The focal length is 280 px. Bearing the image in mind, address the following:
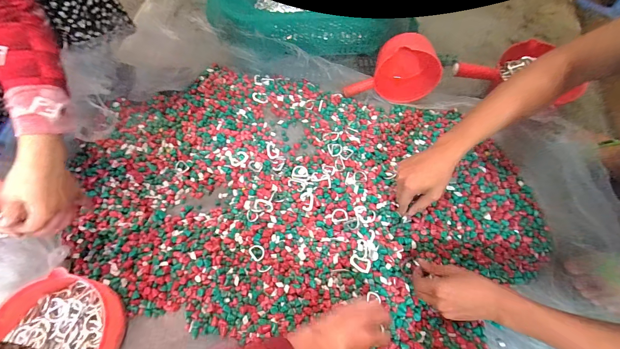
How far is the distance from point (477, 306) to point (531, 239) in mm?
260

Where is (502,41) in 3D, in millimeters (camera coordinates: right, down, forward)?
(534, -368, 772)

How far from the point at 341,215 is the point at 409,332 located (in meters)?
0.245

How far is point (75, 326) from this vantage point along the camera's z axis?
1.560 ft

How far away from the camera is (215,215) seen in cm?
61.4

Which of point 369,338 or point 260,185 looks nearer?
point 369,338

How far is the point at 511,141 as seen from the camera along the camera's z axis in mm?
634

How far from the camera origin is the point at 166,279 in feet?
1.785

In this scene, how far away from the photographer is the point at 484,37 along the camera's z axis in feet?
2.597

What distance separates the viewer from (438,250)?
0.573m

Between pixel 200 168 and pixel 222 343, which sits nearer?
pixel 222 343

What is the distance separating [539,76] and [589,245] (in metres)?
0.364

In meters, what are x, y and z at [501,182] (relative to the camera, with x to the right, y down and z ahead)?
(0.426, 0.018, 0.620)

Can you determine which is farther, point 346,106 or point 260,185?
point 346,106

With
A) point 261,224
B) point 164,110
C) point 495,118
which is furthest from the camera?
point 164,110

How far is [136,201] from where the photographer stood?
610mm

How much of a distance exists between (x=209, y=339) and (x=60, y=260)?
31.8cm

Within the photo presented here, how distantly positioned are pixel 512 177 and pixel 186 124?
2.530 feet

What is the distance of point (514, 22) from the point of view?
0.819 meters

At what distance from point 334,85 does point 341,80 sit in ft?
0.072

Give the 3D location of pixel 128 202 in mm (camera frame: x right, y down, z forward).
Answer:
(-394, 61, 604)

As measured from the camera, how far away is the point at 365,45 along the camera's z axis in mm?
754

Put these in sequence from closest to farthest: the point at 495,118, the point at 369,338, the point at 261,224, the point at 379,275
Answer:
the point at 369,338, the point at 495,118, the point at 379,275, the point at 261,224
